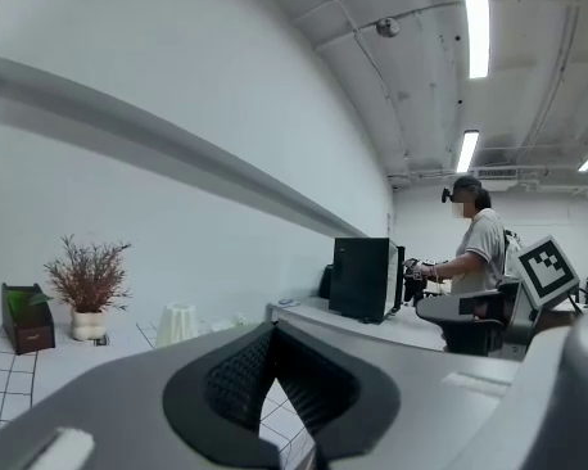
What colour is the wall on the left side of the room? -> White
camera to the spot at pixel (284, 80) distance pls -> Approximately 106.5 cm.
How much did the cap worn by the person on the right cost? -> The photo can't tell me what the cap cost.
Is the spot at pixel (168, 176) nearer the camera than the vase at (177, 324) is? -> no
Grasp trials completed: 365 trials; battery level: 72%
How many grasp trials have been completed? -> 365 trials
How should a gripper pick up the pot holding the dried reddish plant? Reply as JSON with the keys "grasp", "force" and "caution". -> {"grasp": "around the body of the pot, below the stems", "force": "gentle but firm", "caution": "keep it upright and avoid brushing the brittle-looking stems"}
